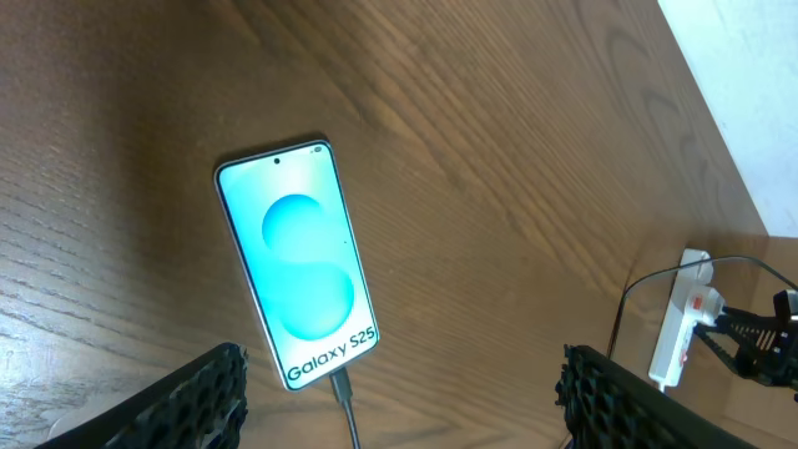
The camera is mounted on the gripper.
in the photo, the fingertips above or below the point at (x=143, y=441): above
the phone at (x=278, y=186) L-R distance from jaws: left 7.0 centimeters
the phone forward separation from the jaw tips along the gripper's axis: 14.5 centimeters
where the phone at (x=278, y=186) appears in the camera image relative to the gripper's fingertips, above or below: above
